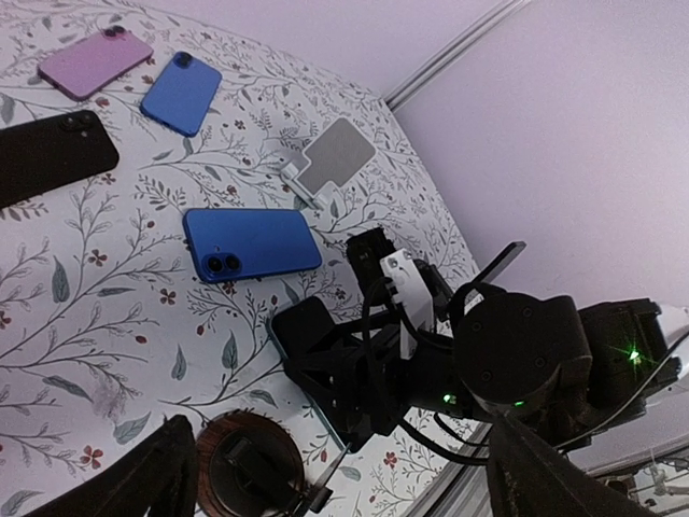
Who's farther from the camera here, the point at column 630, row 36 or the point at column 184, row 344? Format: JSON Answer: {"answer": "point at column 630, row 36"}
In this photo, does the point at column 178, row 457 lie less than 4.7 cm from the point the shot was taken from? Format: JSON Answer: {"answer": false}
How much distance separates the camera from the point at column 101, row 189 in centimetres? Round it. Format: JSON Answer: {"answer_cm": 26}
